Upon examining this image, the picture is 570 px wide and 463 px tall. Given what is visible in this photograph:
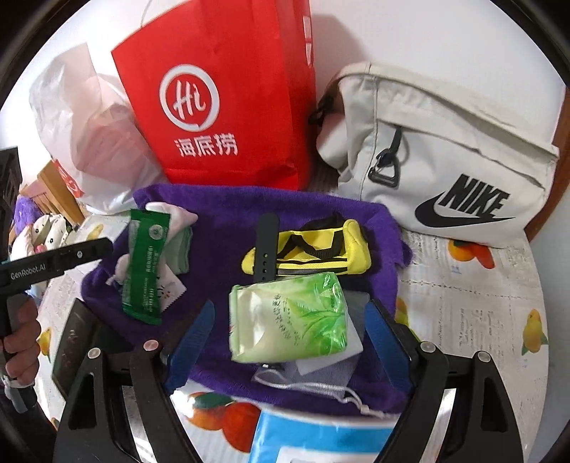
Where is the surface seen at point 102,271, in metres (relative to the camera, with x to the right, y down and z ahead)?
(-0.241, 0.038, 0.203)

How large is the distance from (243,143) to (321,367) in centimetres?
22.7

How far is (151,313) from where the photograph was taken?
7.58 inches

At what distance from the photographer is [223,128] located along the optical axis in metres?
0.21

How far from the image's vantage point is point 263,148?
22.1 cm

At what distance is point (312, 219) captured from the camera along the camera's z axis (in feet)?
0.81

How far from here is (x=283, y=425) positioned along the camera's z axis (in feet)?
0.32

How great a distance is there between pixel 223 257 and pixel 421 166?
0.23 meters

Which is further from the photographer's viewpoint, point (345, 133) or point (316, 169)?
point (316, 169)

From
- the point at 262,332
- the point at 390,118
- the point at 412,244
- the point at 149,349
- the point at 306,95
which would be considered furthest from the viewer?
the point at 412,244

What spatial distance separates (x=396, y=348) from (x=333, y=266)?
0.288 feet

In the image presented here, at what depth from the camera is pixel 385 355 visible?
80mm

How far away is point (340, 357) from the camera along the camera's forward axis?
0.441ft

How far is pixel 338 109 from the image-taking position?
22.1cm

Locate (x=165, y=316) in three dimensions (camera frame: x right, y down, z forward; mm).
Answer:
(-136, 81, 202)

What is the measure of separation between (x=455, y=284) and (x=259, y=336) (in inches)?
8.57

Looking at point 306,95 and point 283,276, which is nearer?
point 283,276

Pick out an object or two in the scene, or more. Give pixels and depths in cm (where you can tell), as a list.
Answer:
- mesh pouch [314,385]
- grey Nike bag [445,160]: 16.1 cm
- light-green tissue pack [289,317]: 13.4 cm
- blue tissue pack [321,442]
- sachet [146,267]: 19.8 cm
- black strap [267,246]: 17.4 cm
